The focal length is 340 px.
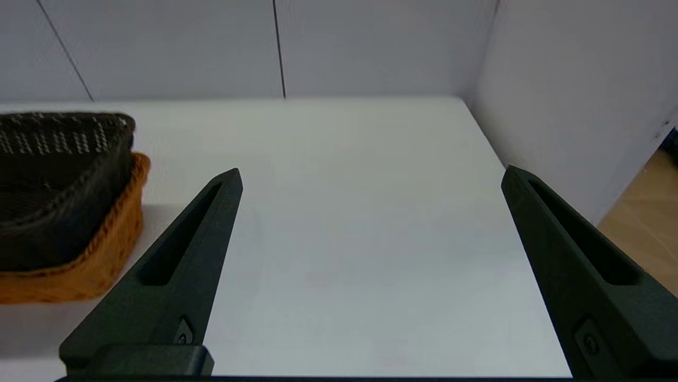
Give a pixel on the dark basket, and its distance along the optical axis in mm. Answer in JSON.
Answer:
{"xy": [52, 175], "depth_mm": 432}

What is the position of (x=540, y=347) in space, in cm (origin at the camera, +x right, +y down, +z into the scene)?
(19.1, 14.7, 32.4)

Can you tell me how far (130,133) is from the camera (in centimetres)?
37.8

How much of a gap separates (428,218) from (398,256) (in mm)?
78

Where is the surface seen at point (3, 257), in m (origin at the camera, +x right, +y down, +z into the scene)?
(-0.283, 0.053, 0.287)

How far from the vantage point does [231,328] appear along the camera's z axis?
0.34 meters

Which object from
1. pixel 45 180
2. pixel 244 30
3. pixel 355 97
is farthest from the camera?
pixel 355 97

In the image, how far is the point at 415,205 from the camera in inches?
18.54

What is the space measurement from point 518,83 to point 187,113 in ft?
1.94

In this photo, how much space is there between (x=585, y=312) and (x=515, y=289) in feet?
1.08

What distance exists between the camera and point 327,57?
652 millimetres

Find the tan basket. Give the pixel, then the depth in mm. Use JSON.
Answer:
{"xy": [100, 255], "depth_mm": 319}

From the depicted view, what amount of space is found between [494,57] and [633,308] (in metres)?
0.65

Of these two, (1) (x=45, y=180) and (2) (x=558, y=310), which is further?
(1) (x=45, y=180)

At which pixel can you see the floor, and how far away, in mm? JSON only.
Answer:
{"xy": [651, 211], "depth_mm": 1369}

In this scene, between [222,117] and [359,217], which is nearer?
[359,217]

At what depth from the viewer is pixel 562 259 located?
0.09 m

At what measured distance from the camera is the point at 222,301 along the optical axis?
0.36 metres

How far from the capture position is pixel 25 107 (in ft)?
2.20

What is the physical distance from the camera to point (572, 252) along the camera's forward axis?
0.09 metres
